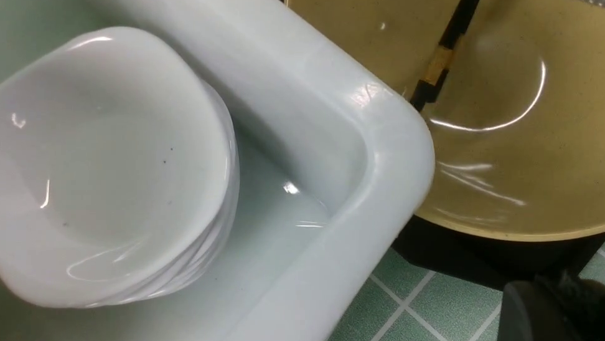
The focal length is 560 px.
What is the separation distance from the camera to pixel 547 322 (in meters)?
0.093

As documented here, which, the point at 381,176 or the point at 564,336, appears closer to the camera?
the point at 564,336

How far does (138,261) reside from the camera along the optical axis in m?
0.276

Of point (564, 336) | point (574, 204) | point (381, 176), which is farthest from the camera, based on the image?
point (574, 204)

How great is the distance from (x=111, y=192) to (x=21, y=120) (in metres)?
0.056

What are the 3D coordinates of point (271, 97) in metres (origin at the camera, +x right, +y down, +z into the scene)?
(-0.014, -0.032, 0.248)

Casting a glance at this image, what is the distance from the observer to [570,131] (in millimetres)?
310

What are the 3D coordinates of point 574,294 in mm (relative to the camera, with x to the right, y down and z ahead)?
(52, 24, 104)

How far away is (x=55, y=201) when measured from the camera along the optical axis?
0.291m

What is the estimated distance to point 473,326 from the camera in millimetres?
304

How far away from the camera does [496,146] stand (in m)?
0.326

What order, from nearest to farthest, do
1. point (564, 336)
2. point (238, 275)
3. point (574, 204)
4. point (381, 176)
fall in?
point (564, 336)
point (381, 176)
point (574, 204)
point (238, 275)

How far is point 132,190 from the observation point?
295 mm

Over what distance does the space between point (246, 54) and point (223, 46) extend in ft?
0.065

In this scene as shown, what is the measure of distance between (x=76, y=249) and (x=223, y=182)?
0.081 meters

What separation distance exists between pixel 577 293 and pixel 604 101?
0.242m

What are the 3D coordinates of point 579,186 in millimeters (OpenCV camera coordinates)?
(139, 8, 276)

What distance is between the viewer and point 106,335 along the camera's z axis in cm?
33.3

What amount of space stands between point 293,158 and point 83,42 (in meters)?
0.120

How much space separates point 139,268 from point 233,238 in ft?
0.258

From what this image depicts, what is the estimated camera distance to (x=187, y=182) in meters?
0.283

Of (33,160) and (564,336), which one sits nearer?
(564,336)
